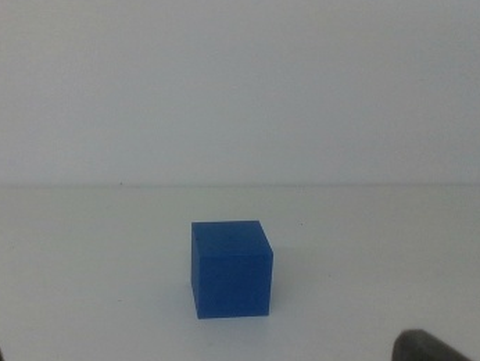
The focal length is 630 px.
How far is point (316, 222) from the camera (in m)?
0.576
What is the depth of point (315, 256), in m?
0.519
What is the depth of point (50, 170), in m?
0.643
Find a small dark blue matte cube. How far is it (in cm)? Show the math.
Location: (232, 268)
Opposite edges: (232, 221), (232, 317)
Size in pixels = 317 - 221 = 96 px
Real size ≈ 6.8 cm
Distance from the camera = focal length × real size / size in pixels = 630 × 6.8 / 96 = 44.6 cm
